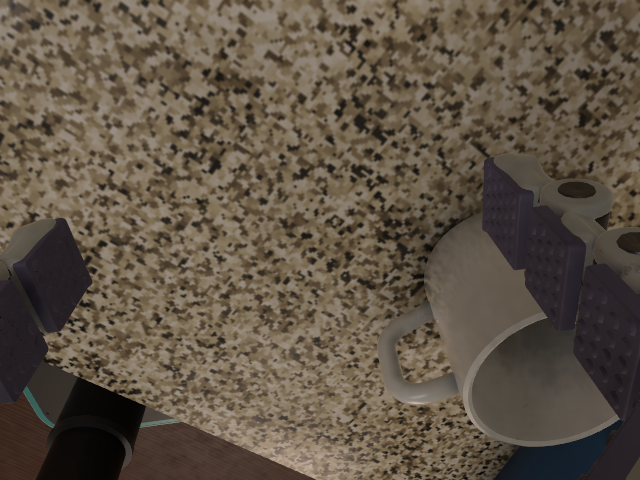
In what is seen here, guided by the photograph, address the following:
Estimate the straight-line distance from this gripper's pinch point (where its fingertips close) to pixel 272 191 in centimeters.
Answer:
14.1

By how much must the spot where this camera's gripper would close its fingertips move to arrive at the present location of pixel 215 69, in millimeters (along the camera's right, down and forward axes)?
(-39, -78, 104)

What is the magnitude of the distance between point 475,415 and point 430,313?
0.071m

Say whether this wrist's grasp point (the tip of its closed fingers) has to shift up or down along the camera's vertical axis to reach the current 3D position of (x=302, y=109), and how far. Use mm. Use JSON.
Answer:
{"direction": "up", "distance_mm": 61}

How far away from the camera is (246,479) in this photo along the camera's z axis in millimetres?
1861

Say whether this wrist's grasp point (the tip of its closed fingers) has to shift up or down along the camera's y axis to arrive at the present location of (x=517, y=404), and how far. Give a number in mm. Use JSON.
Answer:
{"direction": "down", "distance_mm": 94}

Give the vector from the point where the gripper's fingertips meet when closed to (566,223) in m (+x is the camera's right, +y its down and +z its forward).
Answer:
(0.063, 0.002, -0.042)

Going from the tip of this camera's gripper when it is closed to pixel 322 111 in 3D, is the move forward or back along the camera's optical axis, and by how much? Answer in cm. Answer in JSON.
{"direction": "forward", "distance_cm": 11.7}

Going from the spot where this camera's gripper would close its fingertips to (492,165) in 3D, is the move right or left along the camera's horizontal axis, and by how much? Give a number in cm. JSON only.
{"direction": "right", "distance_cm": 5.7}

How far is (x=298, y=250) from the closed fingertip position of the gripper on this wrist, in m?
0.159

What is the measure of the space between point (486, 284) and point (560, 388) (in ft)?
0.277

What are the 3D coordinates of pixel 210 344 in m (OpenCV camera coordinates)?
(-0.072, 0.069, 0.341)

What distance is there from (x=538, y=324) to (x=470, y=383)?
107mm

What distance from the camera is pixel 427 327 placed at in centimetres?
34.3

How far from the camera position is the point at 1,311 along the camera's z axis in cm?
11.4

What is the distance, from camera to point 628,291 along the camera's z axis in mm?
87

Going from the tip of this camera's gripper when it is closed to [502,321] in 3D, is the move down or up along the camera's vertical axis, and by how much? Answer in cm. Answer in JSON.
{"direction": "down", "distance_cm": 4.1}

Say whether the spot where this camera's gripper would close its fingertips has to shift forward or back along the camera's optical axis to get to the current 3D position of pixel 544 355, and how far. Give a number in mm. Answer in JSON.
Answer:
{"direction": "forward", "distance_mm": 153}

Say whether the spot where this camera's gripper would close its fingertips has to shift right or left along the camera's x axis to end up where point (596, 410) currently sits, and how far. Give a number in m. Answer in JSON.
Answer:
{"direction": "right", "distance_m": 0.151}

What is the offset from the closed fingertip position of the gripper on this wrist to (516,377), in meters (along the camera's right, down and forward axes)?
(0.124, 0.083, 0.147)
